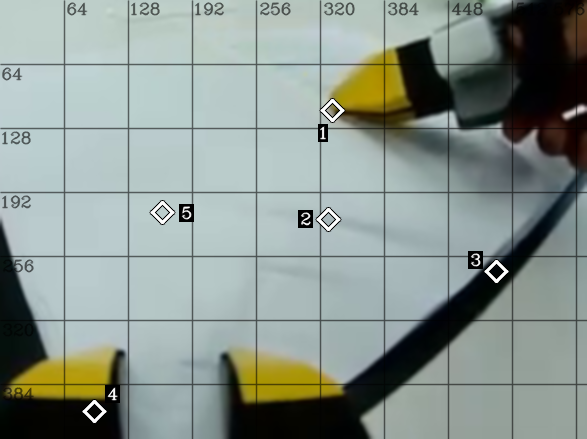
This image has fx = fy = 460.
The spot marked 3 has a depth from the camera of 183 mm.
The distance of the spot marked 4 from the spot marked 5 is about 103 mm.
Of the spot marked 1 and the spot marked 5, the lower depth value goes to the spot marked 5.
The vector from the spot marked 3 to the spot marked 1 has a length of 127 mm.
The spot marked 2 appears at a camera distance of 183 mm.
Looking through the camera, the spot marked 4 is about 83 mm away.
